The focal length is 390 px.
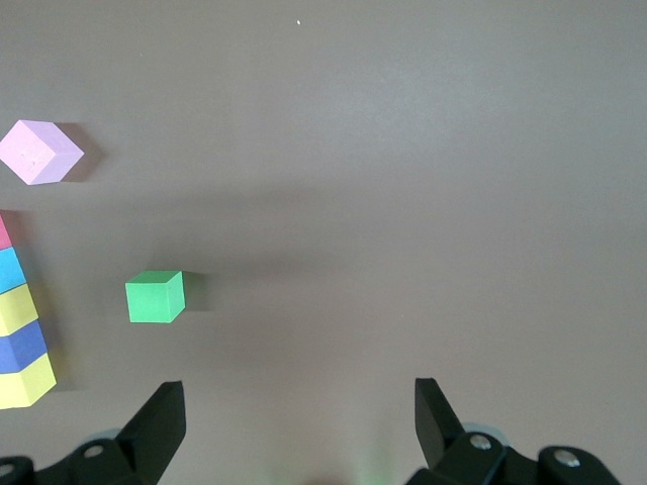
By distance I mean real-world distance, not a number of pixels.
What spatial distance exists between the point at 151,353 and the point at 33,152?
0.344 metres

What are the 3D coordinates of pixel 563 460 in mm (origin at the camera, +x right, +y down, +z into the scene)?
(58, 53, 94)

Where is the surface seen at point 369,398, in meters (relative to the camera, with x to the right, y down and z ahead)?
(0.074, 0.262, 0.661)

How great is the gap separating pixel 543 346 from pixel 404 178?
0.361 metres

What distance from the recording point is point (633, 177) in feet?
1.855

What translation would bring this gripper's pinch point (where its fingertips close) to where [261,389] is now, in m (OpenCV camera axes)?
(-0.098, 0.186, 0.495)

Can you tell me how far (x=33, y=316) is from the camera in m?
0.623

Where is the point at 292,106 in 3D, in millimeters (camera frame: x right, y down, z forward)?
(-47, -193, 548)

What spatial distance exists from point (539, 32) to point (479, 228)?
0.275 m

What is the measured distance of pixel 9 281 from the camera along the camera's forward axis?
586mm

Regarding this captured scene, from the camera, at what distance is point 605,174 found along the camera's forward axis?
56.5 cm

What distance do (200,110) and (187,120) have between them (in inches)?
0.95

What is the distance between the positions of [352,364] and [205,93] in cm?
47.2

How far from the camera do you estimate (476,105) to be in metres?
0.545

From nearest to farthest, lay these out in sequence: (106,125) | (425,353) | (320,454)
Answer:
(106,125), (425,353), (320,454)

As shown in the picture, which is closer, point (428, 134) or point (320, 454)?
point (428, 134)

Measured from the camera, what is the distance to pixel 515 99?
54.2 centimetres

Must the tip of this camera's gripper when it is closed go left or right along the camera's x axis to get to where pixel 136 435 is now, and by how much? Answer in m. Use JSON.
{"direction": "left", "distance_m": 0.044}

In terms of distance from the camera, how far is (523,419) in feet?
2.193

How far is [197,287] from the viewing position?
0.615 meters

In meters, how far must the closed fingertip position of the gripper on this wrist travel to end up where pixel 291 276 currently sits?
0.447

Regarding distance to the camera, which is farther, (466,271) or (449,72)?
(466,271)

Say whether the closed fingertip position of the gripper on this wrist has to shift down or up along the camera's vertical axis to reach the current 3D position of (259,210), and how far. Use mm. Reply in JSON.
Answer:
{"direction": "up", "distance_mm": 110}

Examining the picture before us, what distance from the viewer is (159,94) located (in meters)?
0.546

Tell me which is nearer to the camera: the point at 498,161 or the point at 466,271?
the point at 498,161

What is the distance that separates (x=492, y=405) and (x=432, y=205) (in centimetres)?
36.6

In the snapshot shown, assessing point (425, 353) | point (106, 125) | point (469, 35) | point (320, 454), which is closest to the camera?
point (469, 35)
